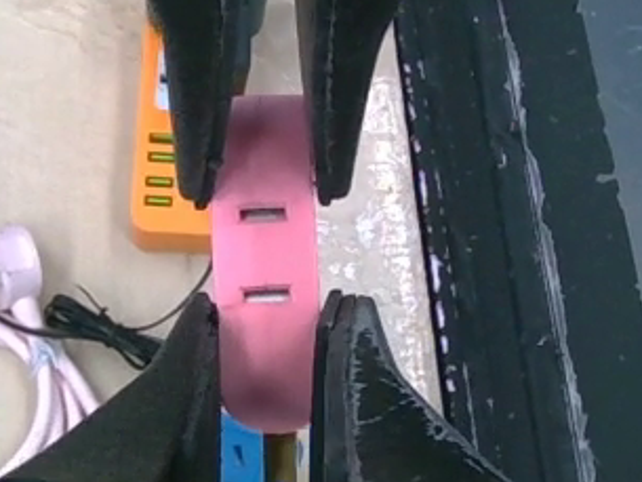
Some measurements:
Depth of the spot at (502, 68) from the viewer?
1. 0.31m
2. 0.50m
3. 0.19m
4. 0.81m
2
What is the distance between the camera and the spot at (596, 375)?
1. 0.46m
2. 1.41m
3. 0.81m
1
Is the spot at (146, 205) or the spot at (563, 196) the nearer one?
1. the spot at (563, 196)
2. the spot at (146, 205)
2
